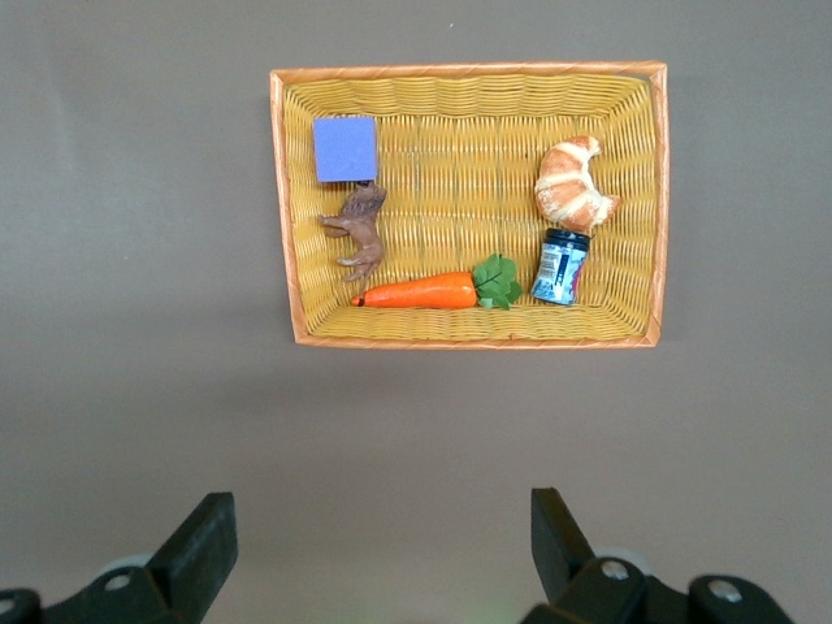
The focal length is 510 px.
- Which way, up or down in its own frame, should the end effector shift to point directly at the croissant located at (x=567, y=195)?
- up
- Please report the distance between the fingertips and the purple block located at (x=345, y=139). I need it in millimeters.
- 411 millimeters
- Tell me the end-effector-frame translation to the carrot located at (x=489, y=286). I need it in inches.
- 3.6 inches right / 1.7 inches up / 15.6 inches forward
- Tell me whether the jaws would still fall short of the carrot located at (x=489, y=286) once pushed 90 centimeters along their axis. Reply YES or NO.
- NO
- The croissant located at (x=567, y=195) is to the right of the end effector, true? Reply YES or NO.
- YES
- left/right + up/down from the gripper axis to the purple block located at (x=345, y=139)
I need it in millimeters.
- 59 millimeters left / 192 millimeters up
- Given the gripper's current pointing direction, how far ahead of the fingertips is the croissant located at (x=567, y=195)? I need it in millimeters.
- 375 millimeters
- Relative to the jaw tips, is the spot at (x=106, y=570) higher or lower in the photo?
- lower
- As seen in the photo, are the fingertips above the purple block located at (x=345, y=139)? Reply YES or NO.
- NO
